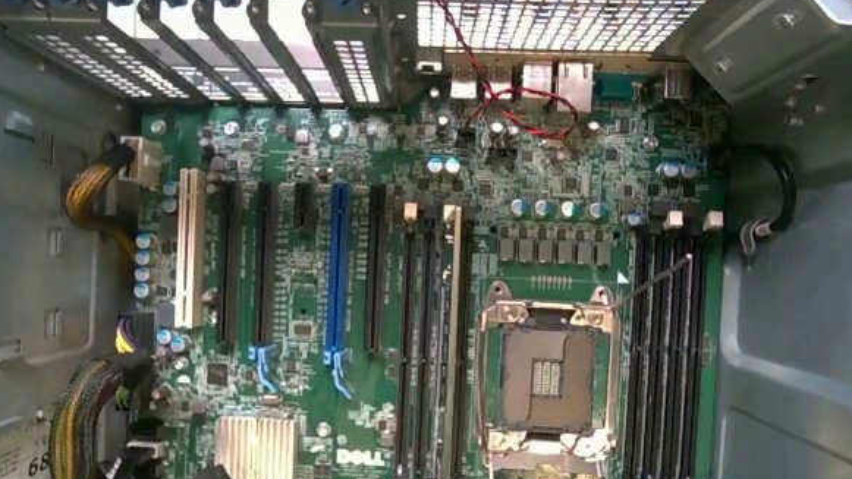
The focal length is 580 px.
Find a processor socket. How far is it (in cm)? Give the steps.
Pixel: (543, 371)
Opposite edges: (544, 462), (550, 302)
Apparent size = sqrt((550 - 544)^2 + (462 - 302)^2) = 160 px
Actual size ≈ 8.5 cm
Distance = focal length * actual size / apparent size = 580 * 8.5 / 160 = 30.8 cm
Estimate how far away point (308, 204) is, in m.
0.312
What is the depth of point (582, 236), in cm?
31.2
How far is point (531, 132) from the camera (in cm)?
31.2
